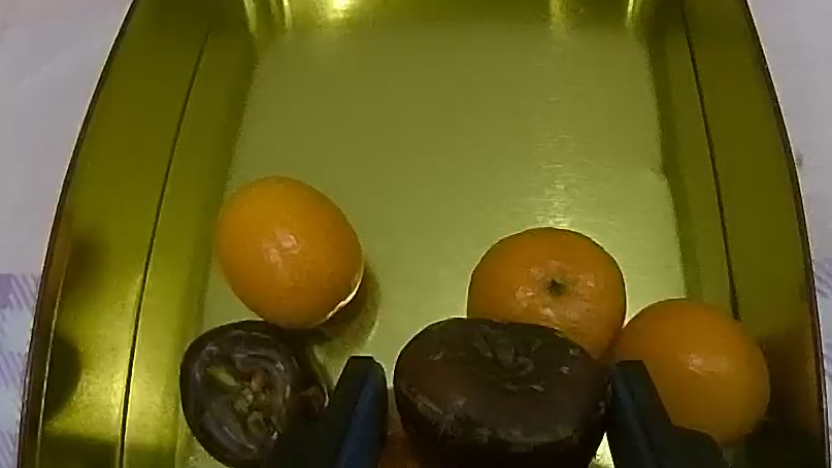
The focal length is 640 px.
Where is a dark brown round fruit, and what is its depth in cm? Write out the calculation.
Position in the image: (498, 402)
Edges: (395, 397), (604, 418)
Apparent size = √((604 − 395)² + (418 − 397)²) = 210 px
Real size ≈ 3.4 cm
Depth = focal length × real size / apparent size = 640 × 3.4 / 210 = 10.4 cm
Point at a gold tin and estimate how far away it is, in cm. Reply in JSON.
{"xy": [480, 43], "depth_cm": 20.9}
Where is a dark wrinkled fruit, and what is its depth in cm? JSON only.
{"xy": [245, 374], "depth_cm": 14.1}
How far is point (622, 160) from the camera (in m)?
0.191
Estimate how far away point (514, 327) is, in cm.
11.0
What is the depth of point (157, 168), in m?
0.179
